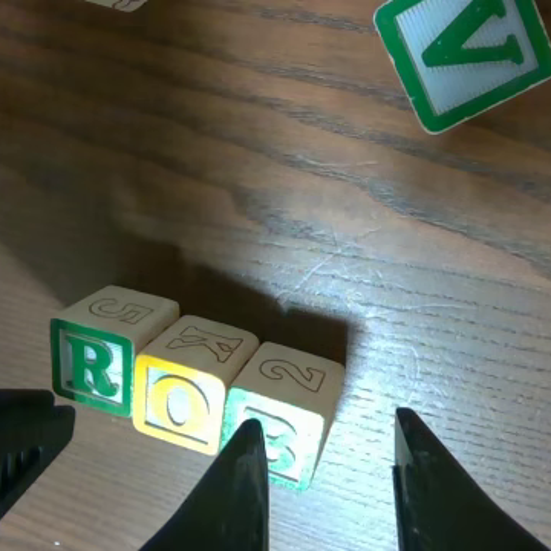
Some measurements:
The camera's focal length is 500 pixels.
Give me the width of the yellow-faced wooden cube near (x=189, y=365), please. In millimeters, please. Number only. 29
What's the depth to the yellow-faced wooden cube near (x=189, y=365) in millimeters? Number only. 149
